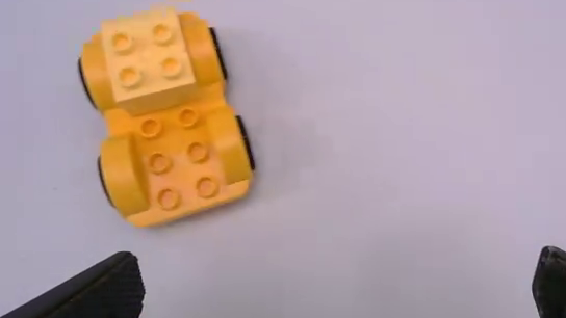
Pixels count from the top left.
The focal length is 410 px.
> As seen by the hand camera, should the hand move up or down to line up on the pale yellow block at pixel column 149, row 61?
I'd say up.
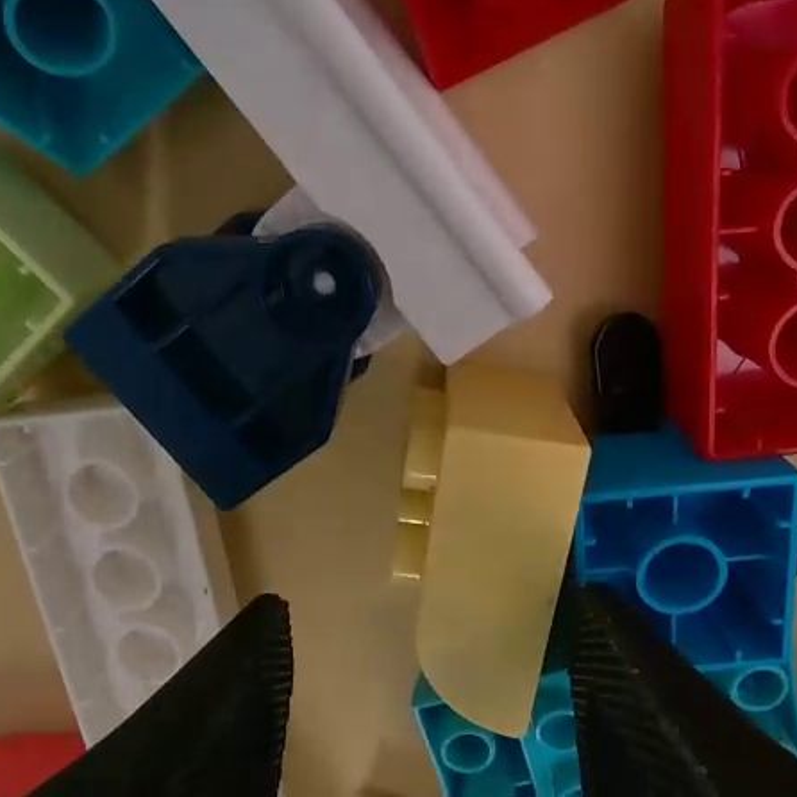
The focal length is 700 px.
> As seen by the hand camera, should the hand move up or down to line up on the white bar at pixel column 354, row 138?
I'd say up.
